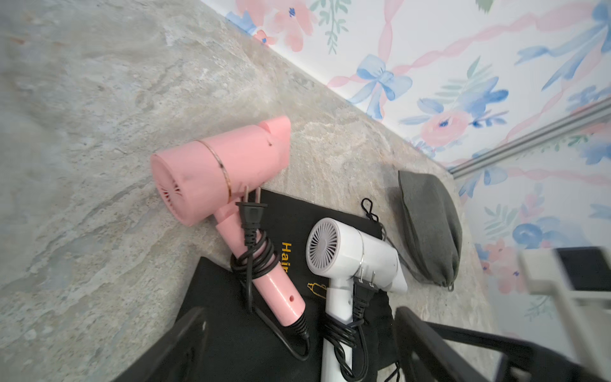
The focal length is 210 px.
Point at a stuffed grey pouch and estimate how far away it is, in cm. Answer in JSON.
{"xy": [430, 225], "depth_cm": 41.6}
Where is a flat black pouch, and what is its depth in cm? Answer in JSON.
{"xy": [218, 331], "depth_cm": 19.9}
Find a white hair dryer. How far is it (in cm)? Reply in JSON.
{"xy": [353, 254], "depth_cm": 24.9}
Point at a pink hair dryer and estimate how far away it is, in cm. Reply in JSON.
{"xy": [218, 169], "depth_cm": 18.9}
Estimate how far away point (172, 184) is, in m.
0.178
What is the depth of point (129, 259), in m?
0.186
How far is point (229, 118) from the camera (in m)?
0.295
